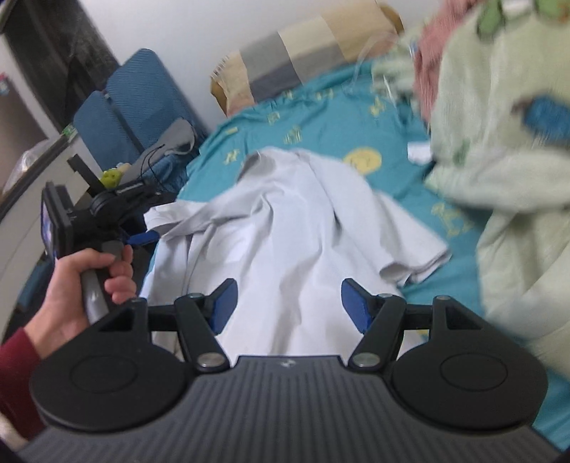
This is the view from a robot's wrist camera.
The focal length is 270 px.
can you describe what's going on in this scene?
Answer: a pale, light-coloured garment is spread out on a teal patterned sheet, with rumpled pale fabric off to the right. a hand on the left is holding a black handheld gripper device, and two black gripper fingers show at the bottom of the view.
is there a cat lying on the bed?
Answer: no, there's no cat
Tell me if the point seen at (506, 160) is nearer to the camera than 400 mm.
Answer: yes
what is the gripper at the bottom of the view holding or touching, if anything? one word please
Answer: nothing
